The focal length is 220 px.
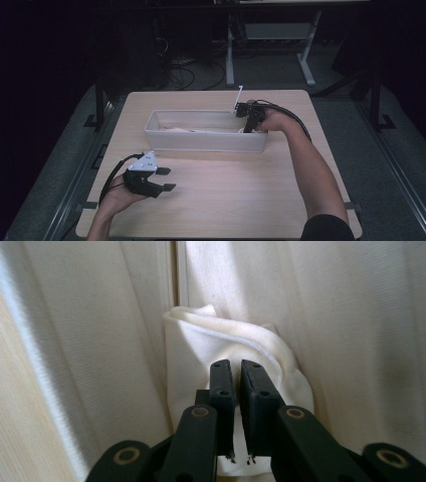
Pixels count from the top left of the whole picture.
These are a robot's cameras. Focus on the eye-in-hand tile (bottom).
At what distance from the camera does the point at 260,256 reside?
0.138 meters

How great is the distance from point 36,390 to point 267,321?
170mm

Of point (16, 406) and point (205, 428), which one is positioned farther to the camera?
point (16, 406)

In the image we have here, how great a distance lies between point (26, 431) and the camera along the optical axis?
0.522 feet

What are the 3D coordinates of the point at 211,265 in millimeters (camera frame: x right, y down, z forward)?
(-1, -59, 135)

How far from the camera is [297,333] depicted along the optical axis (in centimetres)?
13.9

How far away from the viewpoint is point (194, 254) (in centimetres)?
13.1

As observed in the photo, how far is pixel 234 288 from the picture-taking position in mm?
139

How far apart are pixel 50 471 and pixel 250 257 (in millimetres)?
211

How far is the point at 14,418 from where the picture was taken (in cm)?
15.8

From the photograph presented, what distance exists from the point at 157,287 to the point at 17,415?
0.451 ft

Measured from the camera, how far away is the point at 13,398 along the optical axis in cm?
15.5

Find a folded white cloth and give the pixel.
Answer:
[196,342]

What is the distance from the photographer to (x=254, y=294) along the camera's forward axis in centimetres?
14.2

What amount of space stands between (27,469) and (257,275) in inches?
8.56

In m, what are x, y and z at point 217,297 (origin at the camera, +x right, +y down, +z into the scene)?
(0.003, -0.040, 0.139)

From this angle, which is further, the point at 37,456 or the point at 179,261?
the point at 37,456
